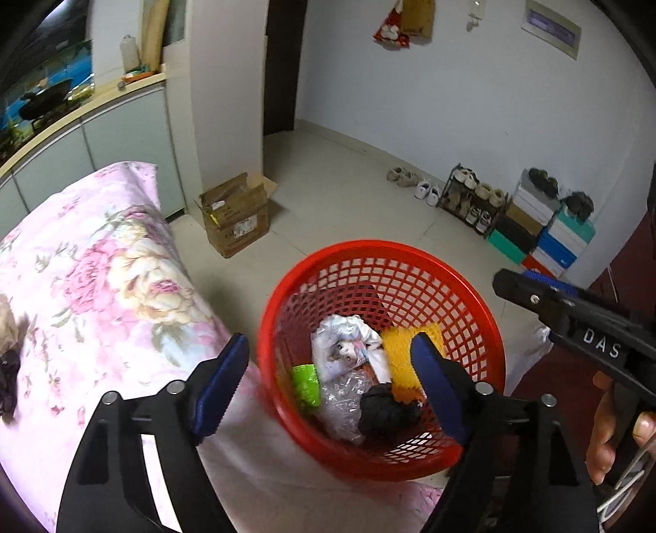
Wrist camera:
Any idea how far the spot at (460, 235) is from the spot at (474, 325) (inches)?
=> 53.7 in
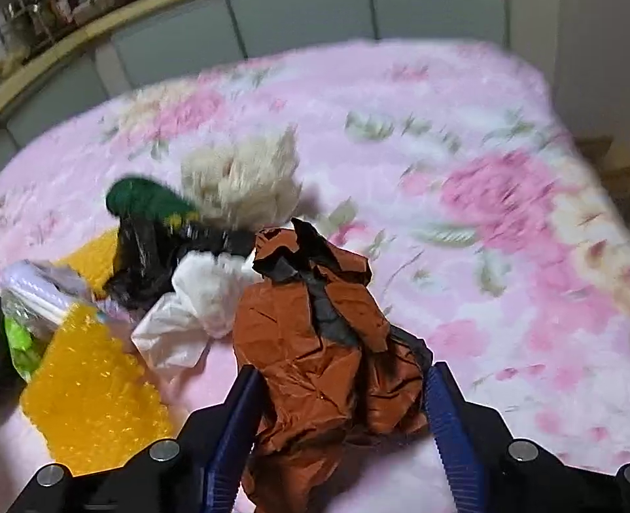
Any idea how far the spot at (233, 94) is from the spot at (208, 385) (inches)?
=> 11.3 in
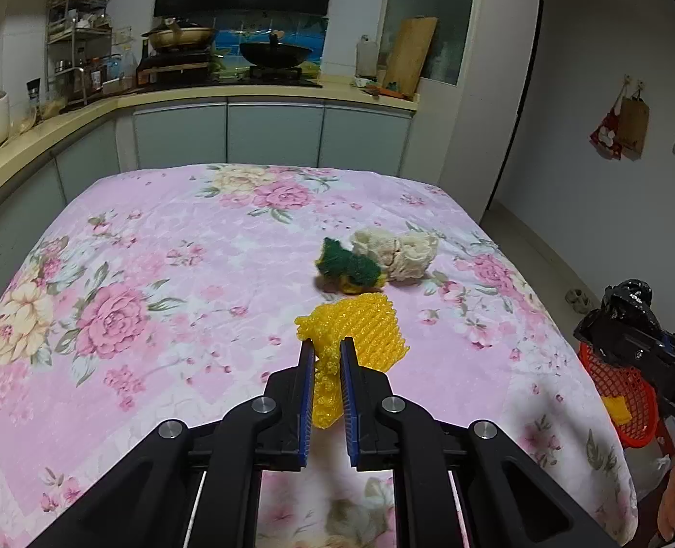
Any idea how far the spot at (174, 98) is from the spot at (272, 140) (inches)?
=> 16.1 in
